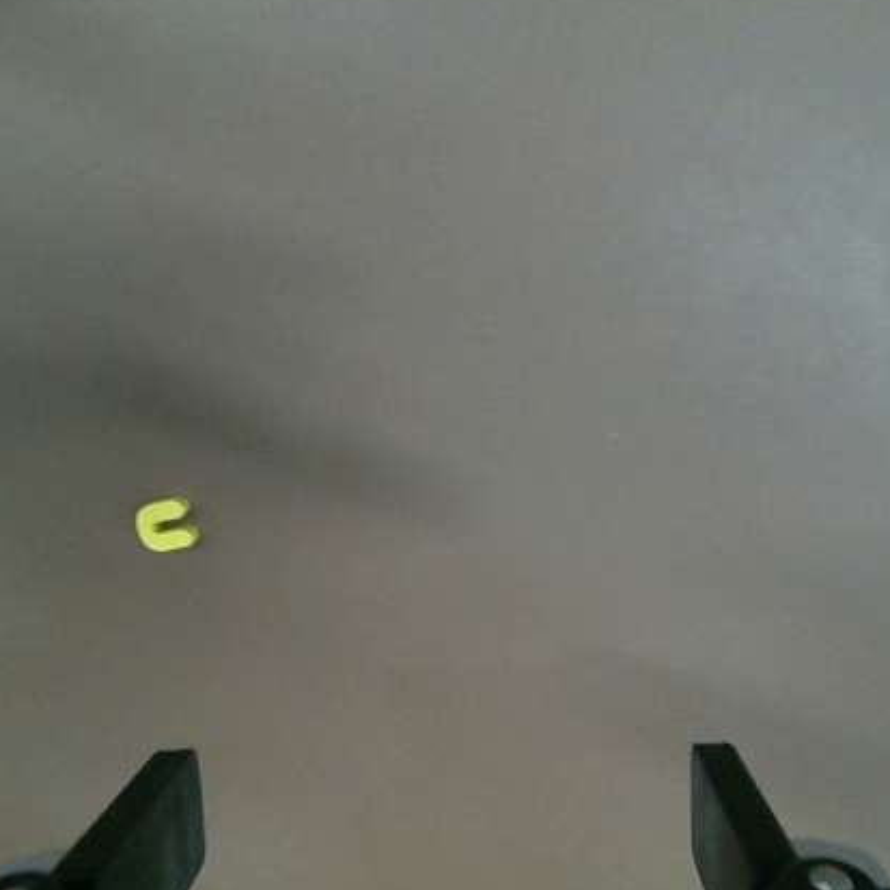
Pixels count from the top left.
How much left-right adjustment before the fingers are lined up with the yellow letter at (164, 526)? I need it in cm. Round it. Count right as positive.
-15
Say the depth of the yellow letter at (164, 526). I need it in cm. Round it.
39
